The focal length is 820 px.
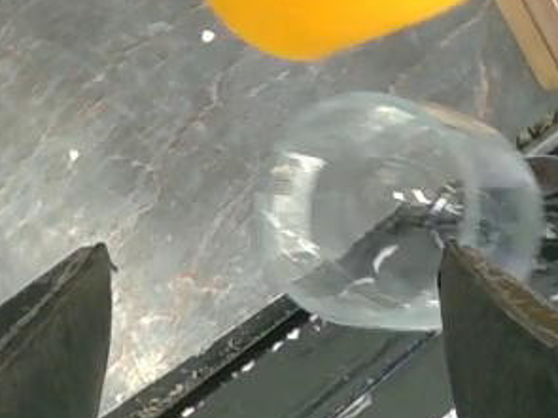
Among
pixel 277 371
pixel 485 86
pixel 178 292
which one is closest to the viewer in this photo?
pixel 178 292

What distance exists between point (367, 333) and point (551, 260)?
0.720 ft

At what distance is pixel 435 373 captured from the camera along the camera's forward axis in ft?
1.741

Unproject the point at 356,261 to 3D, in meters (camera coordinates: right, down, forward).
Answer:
(0.018, 0.012, 0.191)

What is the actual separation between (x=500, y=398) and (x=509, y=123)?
481mm

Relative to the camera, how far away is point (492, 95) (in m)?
0.554

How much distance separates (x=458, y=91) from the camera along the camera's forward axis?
1.768 ft

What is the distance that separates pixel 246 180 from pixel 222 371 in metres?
0.105

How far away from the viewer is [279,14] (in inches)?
9.00

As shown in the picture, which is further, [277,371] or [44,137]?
[277,371]

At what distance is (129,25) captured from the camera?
0.417 m

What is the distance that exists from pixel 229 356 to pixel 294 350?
4.1 centimetres

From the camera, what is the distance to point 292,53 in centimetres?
25.0

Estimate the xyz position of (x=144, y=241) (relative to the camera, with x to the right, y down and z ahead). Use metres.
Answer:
(-0.069, 0.016, 0.426)

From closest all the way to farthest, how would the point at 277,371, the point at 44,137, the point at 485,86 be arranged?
the point at 44,137 < the point at 277,371 < the point at 485,86

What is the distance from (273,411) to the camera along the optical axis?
0.469 m

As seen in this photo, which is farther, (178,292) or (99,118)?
(178,292)

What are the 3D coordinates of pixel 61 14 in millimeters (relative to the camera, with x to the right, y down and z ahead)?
(-107, -96, 398)

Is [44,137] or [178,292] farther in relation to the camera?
[178,292]

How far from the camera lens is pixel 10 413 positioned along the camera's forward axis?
0.093 metres

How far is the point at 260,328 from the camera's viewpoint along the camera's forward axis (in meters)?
0.465

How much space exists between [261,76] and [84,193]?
12.1 cm

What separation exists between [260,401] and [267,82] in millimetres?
179
